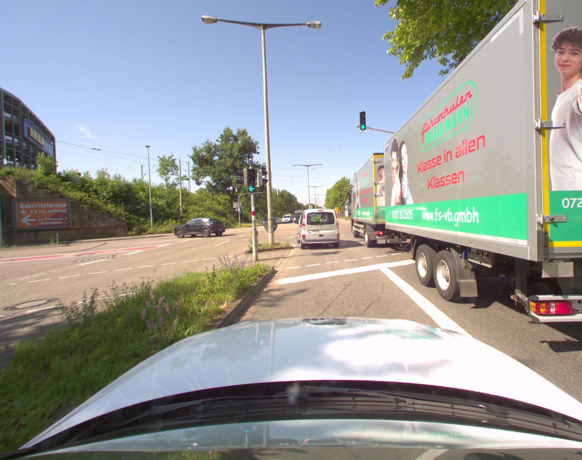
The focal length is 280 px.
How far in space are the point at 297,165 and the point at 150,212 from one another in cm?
2356

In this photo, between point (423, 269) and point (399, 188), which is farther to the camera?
point (399, 188)

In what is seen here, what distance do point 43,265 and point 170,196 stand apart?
33187 mm

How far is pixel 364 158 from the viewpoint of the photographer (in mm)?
9870

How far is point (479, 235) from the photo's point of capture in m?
3.41

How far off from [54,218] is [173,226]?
10.7 m

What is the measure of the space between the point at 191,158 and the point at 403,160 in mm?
59684

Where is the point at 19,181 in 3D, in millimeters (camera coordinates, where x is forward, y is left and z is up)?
(28618, 25054, 4538)

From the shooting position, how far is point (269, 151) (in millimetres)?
12460

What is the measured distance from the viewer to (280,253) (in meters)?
11.4

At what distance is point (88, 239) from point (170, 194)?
15.6 meters

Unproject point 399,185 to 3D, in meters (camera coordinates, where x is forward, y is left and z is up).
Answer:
(6.77, -2.81, 1.13)

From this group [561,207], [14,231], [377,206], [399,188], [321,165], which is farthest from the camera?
[321,165]

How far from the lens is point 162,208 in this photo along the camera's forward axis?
3671 cm

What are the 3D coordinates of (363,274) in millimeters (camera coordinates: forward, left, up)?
(6852, -1869, -1097)

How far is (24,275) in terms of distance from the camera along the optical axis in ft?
35.4

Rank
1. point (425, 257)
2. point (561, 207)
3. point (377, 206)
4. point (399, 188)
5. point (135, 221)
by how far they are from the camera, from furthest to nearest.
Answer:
point (135, 221) > point (377, 206) > point (399, 188) > point (425, 257) > point (561, 207)

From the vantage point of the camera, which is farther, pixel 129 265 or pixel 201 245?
pixel 201 245

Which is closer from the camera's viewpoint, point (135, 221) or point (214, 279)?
point (214, 279)

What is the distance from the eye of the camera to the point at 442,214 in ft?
14.4

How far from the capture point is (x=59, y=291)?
7.49 meters

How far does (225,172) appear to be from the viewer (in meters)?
58.1

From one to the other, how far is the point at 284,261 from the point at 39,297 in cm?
595
